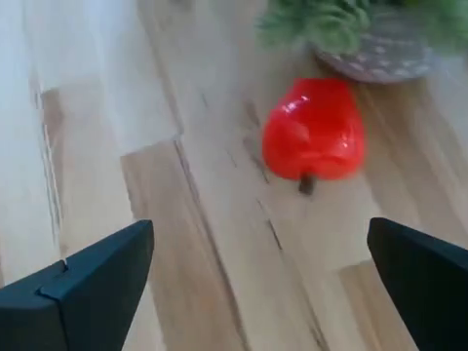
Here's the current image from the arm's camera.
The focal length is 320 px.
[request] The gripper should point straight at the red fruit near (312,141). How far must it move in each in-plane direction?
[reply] In the wrist camera view, aligning the jaws with the red fruit near (312,141) takes a move of 2.7 cm to the right and 1.5 cm up.
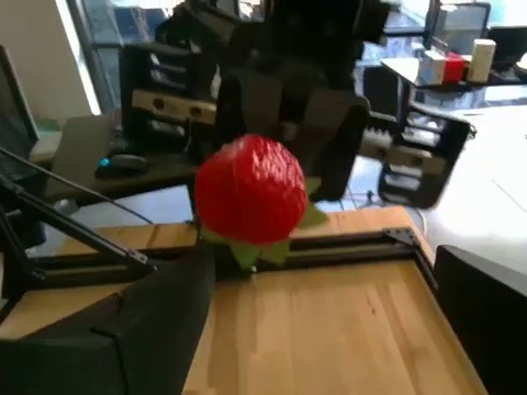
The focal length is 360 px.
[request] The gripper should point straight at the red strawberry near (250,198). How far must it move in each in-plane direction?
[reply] In the wrist camera view, aligning the jaws with the red strawberry near (250,198) takes a move of 2.3 cm to the left and 2.2 cm up.
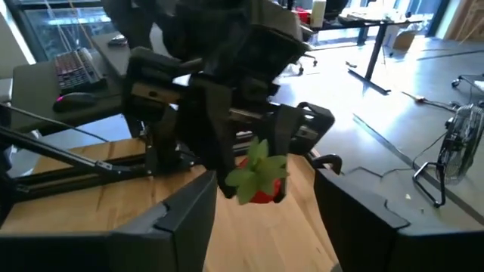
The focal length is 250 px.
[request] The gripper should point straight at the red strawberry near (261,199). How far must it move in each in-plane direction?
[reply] In the wrist camera view, aligning the jaws with the red strawberry near (261,199) takes a move of 0.2 cm to the left and 3.4 cm down.
